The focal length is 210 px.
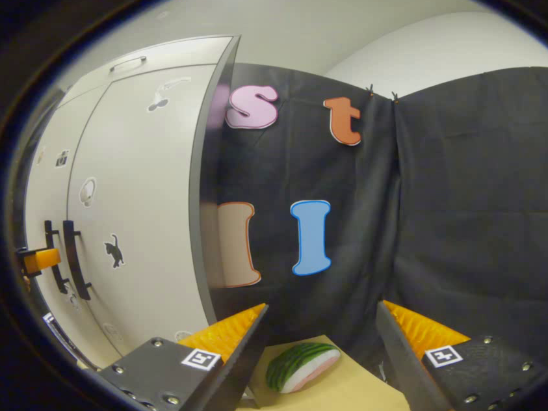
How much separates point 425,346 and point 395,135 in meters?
1.06

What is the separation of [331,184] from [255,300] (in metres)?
0.58

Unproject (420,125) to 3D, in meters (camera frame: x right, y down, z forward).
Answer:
(0.647, -0.449, 0.726)

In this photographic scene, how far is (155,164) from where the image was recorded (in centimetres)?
28.0

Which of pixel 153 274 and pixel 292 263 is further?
pixel 292 263

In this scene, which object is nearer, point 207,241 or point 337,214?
point 207,241

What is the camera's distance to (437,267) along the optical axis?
1.978 ft

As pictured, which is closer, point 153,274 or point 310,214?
point 153,274

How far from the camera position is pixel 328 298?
2.539 feet

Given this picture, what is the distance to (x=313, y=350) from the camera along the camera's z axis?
0.56 meters

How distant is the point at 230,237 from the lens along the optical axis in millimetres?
669

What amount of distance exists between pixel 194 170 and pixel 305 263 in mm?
598

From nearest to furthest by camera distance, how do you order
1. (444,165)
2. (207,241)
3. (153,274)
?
1. (153,274)
2. (207,241)
3. (444,165)

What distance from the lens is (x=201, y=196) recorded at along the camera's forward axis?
0.31 meters

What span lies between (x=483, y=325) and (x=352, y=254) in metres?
0.66

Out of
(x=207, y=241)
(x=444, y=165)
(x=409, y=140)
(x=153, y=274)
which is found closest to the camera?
(x=153, y=274)

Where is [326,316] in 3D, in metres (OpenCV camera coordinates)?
(0.208, 0.553, 0.777)

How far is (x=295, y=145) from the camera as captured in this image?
2.426ft

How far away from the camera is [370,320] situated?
0.81 metres

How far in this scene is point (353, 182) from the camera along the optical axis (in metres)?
0.80

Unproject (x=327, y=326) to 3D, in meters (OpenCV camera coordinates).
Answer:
(0.216, 0.621, 0.778)

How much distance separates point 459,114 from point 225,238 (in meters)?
1.07

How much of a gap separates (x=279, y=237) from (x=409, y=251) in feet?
1.89
